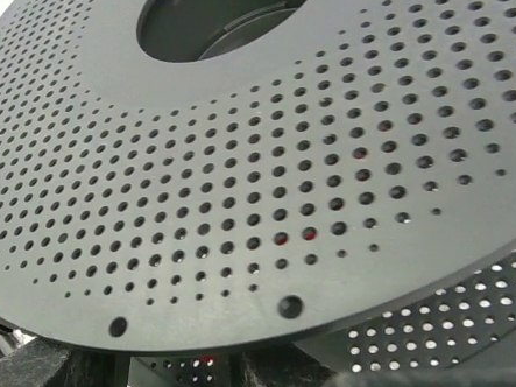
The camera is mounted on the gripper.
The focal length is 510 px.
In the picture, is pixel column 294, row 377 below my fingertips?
yes
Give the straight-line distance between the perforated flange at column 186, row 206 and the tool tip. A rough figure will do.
0.06 meters
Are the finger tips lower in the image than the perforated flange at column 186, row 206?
yes
